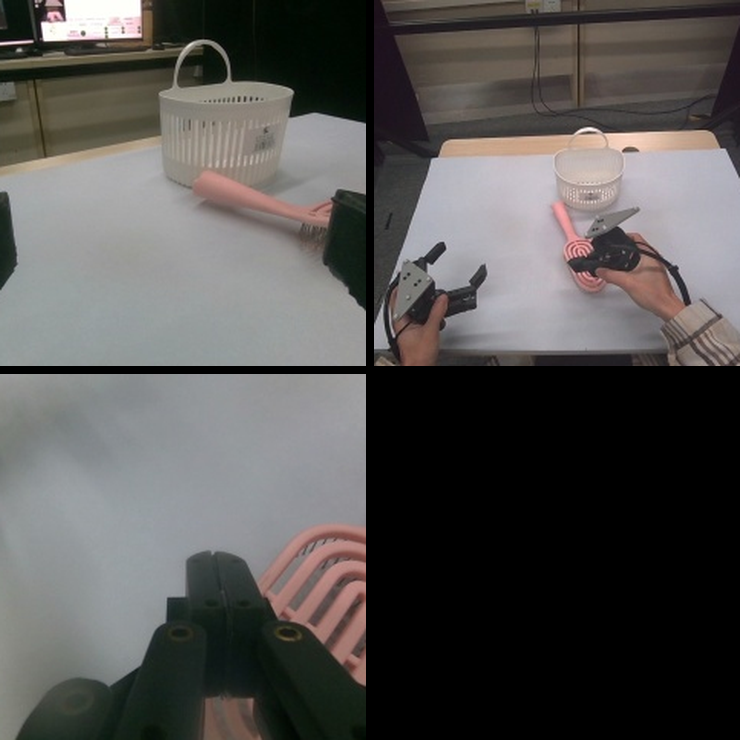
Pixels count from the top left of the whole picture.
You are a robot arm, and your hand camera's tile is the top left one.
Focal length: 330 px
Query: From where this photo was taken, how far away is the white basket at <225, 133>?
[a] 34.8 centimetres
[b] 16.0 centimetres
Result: a
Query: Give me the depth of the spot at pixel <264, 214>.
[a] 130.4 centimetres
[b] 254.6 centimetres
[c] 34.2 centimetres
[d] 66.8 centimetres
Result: c
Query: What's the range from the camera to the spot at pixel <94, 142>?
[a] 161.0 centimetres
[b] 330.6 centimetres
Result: a
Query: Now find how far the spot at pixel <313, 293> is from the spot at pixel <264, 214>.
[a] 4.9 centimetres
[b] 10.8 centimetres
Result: b
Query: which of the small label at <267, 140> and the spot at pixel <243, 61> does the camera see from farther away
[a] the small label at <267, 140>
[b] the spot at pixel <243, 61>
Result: b
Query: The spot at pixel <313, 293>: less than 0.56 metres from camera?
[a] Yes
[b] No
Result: a
